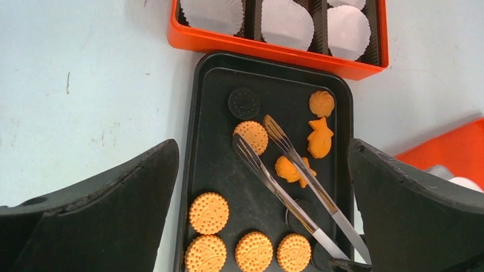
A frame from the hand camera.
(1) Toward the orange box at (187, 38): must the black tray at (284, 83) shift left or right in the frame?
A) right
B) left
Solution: B
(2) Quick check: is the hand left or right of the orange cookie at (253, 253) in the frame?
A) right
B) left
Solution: A
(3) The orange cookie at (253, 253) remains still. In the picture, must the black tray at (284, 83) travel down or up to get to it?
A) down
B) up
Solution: A
